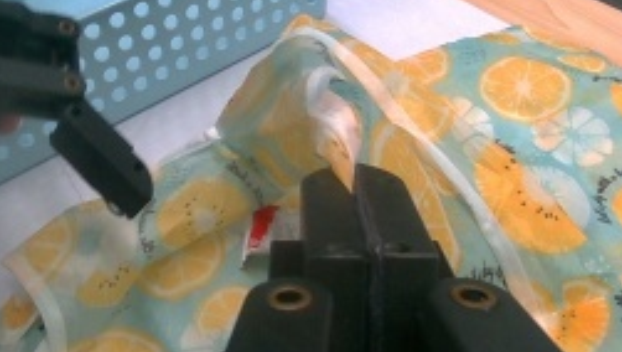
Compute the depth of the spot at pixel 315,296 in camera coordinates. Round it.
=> 7 centimeters.
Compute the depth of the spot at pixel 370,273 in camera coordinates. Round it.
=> 8 centimeters.
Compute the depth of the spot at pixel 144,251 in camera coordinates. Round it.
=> 26 centimeters.
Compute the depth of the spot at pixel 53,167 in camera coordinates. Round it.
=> 32 centimeters.
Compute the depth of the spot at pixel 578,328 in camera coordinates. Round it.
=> 23 centimeters.
